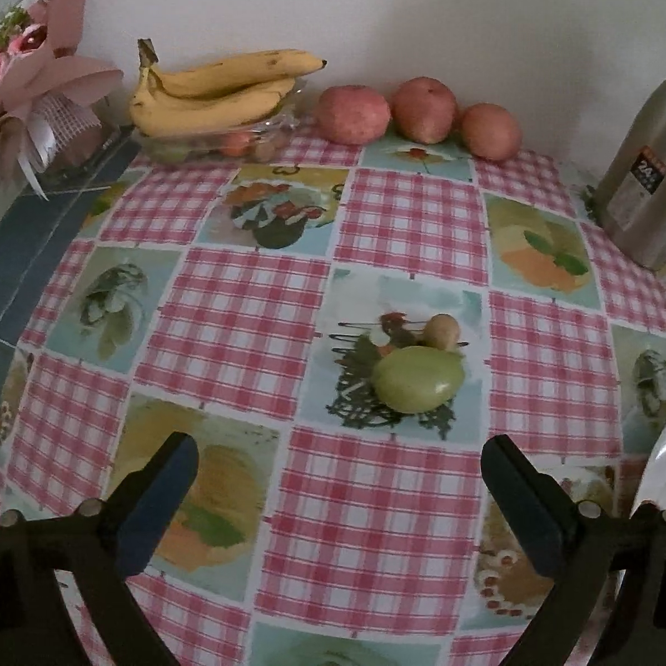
(1) If the camera may only move in a straight line, which of the green fruit at pixel (415, 378) or the round brown fruit at pixel (425, 105) is the shorter trip to bump?
(a) the green fruit
(b) the round brown fruit
Solution: a
(2) Using a heat-style depth colormap where near is light and far is dark, would the green fruit at pixel (415, 378) or the round brown fruit at pixel (425, 105) be the lighter patch? Choose the green fruit at pixel (415, 378) or the round brown fruit at pixel (425, 105).
(a) the round brown fruit
(b) the green fruit
Solution: b
(3) Sorting by position in the frame with the highest in the image listed first, which of the green fruit at pixel (415, 378) or the round brown fruit at pixel (425, 105) comes first?
(a) the round brown fruit
(b) the green fruit
Solution: a
